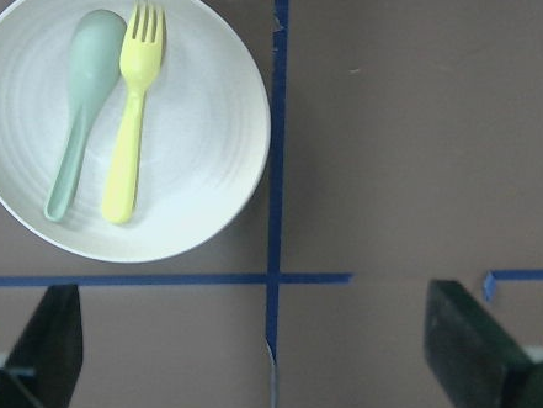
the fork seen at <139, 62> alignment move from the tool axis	left by 6.2 cm, then up by 5.4 cm
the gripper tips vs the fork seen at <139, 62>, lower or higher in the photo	lower
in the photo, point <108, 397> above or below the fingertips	below
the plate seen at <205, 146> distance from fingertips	24.9 cm
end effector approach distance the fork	22.1 cm
